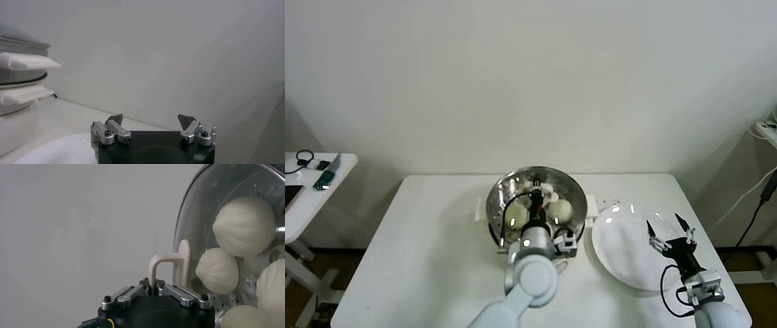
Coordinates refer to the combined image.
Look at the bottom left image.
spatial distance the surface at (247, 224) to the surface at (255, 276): 8.1 cm
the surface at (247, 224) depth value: 16.3 cm
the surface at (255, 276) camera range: 19.8 cm
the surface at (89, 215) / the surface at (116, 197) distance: 10.6 cm
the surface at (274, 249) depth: 17.1 cm
